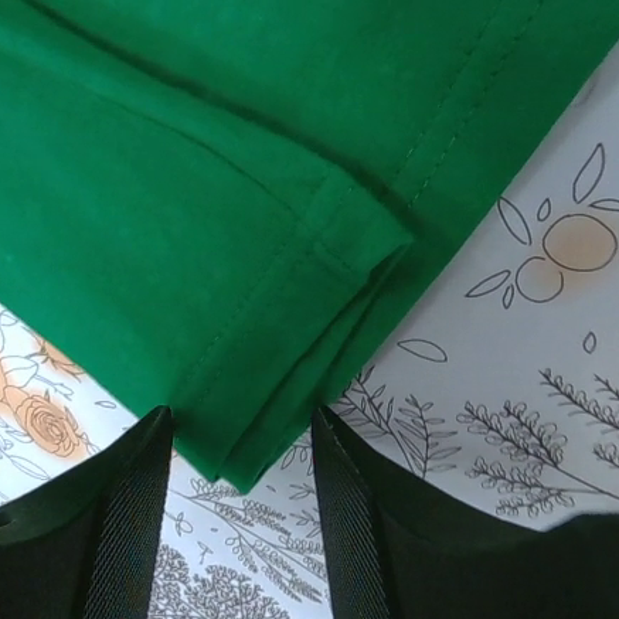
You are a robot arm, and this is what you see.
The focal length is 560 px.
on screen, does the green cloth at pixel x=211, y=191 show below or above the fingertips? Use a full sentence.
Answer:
In the shot, the green cloth at pixel x=211, y=191 is above the fingertips.
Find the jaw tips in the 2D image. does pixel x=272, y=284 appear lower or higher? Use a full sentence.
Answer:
In the 2D image, pixel x=272, y=284 appears higher than the jaw tips.
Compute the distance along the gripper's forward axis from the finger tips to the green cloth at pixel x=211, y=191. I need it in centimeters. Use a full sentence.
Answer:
For the fingertips to be even with the green cloth at pixel x=211, y=191, the arm must advance 3.0 cm.
